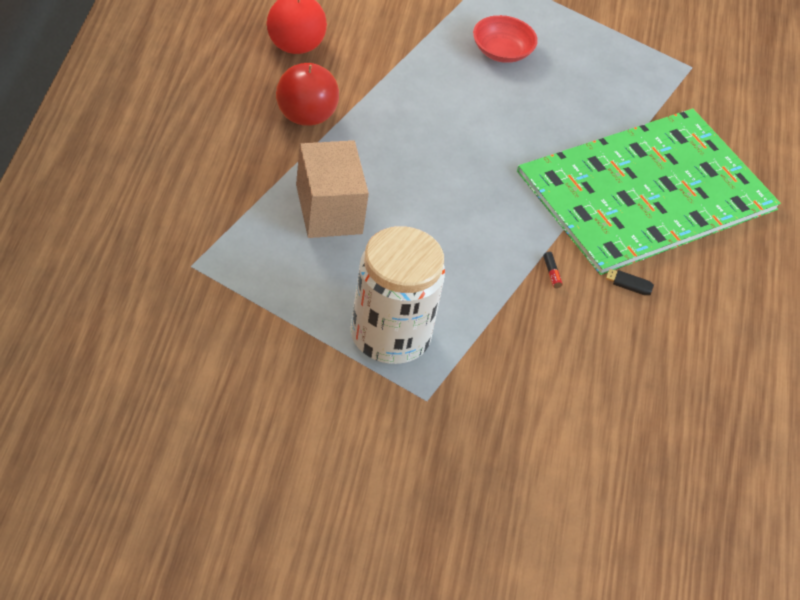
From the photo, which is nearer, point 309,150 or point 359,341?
point 359,341

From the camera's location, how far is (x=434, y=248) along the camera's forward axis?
57.74 inches

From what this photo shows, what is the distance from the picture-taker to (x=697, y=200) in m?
1.72

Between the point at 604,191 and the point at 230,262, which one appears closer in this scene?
the point at 230,262

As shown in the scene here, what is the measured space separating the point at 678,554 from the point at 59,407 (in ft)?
1.96

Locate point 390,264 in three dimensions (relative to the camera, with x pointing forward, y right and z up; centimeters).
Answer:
(144.7, -0.9, 3.4)

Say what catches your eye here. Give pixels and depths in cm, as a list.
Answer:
- book [647,190]: 171.7 cm
- battery [552,269]: 162.3 cm

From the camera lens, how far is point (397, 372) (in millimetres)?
1521

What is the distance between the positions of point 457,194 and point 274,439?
0.39m

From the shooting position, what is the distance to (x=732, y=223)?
170.9cm

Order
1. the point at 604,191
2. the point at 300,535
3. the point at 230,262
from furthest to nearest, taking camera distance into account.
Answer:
1. the point at 604,191
2. the point at 230,262
3. the point at 300,535

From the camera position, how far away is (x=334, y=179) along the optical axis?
1.59 meters

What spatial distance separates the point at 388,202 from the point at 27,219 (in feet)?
1.26

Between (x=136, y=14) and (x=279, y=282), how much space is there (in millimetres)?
450

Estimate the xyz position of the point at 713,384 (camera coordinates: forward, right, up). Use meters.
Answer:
(1.559, 0.320, -0.086)

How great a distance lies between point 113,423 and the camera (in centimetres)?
144.2

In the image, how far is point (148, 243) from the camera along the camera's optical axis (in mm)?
1593

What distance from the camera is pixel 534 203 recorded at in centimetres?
169.8
